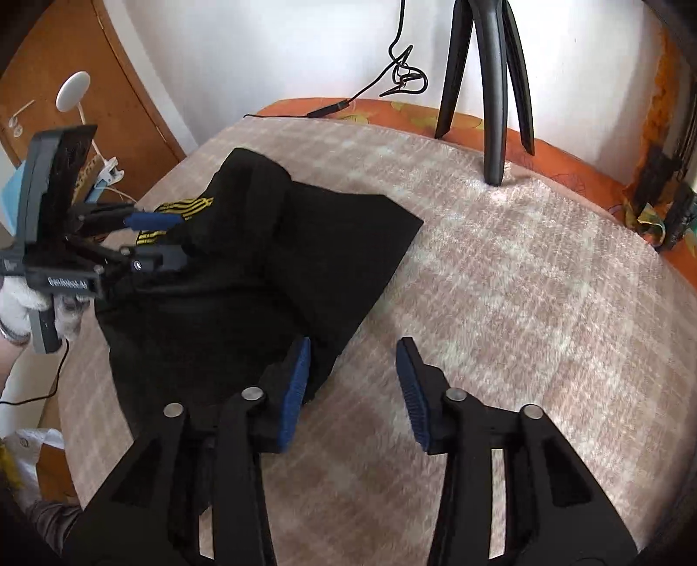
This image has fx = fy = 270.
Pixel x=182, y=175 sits 37.0 centimetres from the camera.
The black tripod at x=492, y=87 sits 12.5 centimetres from the camera.
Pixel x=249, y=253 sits 17.5 centimetres from the camera.
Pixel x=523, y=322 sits 12.4 centimetres from the camera.
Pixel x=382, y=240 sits 16.7 centimetres from the camera.
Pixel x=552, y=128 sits 18.1 centimetres from the camera.
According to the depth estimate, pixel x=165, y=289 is 17.5 centimetres from the camera.
